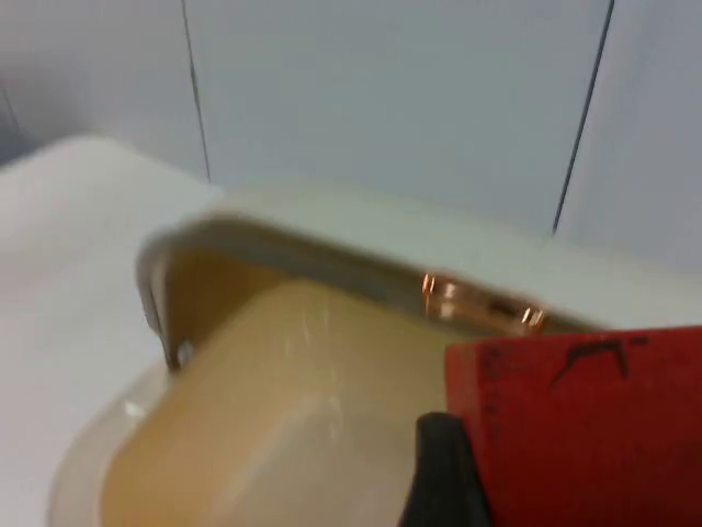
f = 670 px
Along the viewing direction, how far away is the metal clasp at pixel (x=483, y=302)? 9.3 in.
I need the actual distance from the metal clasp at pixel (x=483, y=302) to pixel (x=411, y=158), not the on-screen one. 14.2 in.
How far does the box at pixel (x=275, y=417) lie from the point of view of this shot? 18.4 in.
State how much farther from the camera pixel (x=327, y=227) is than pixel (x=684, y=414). 23.2 in.
